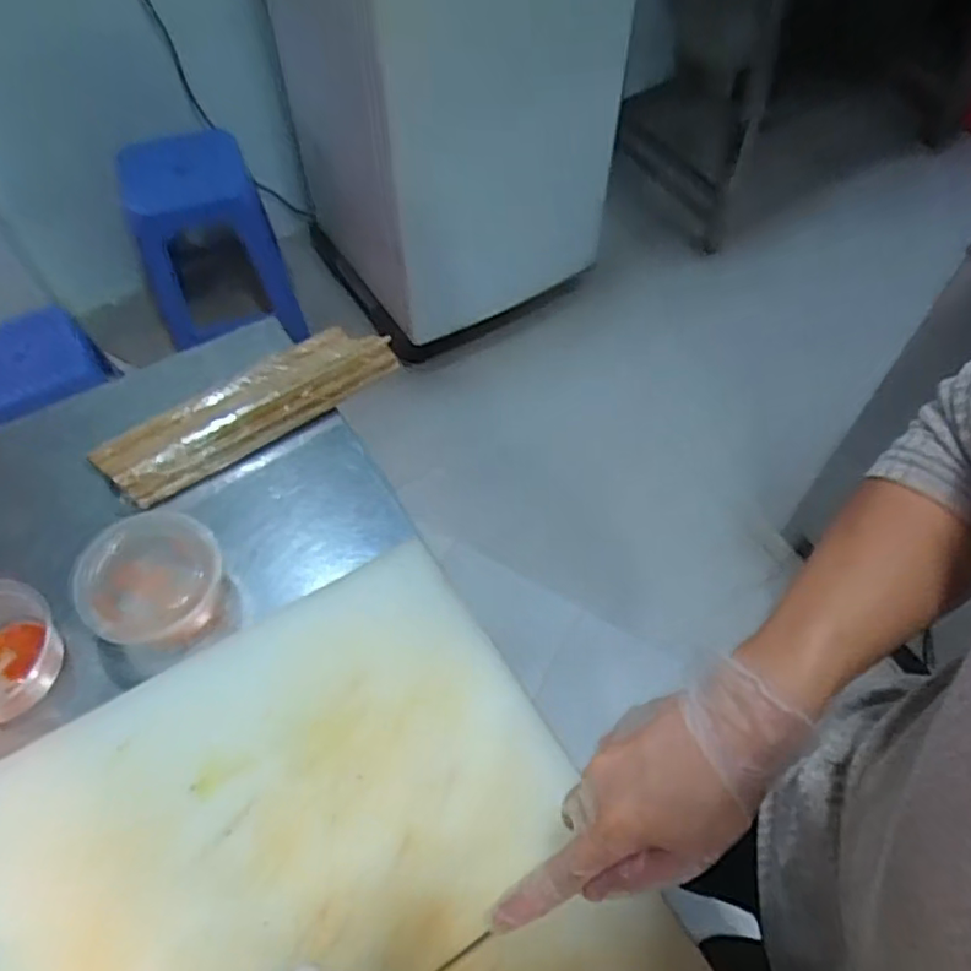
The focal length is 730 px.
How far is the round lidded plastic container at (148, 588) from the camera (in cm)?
57.9
